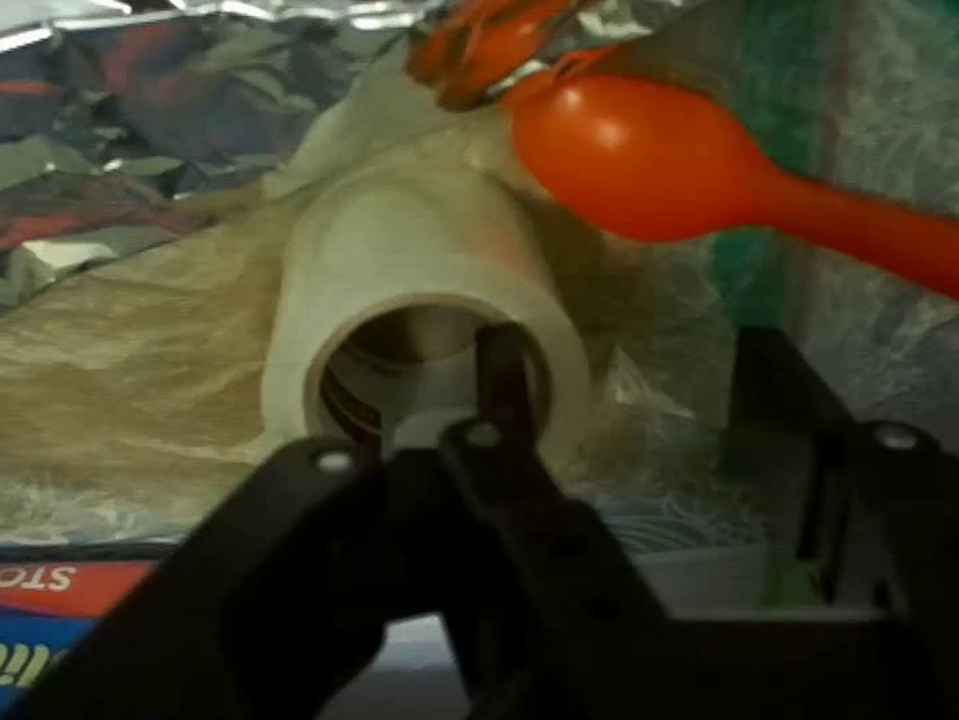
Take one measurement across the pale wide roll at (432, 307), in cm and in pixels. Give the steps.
Real size: about 5.2 cm
Edge pixels: (282, 293), (569, 320)
Size in pixels = sqrt((569 - 282)^2 + (320 - 293)^2) = 288 px
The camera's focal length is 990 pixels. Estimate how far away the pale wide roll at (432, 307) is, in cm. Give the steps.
Distance = focal length * real size / size in pixels = 990 * 5.2 / 288 = 17.9 cm
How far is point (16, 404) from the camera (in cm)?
22.0
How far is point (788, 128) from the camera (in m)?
0.204
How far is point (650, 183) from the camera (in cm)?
19.9
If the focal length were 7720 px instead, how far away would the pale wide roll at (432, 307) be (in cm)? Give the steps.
Distance = focal length * real size / size in pixels = 7720 * 5.2 / 288 = 139.4 cm
